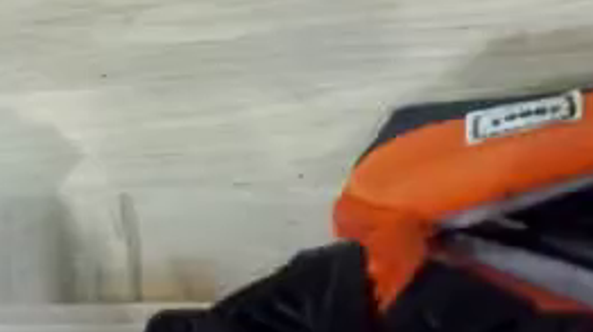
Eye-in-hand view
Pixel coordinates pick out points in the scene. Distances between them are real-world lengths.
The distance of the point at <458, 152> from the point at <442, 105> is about 6.5 centimetres.
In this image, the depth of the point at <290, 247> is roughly 32.8 centimetres.
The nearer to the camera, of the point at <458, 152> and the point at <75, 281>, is the point at <458, 152>.
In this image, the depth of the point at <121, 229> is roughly 35.1 centimetres.
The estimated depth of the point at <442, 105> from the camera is 30.7 centimetres.
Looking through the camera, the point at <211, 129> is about 33.9 centimetres away.
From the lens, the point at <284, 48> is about 33.0 centimetres away.
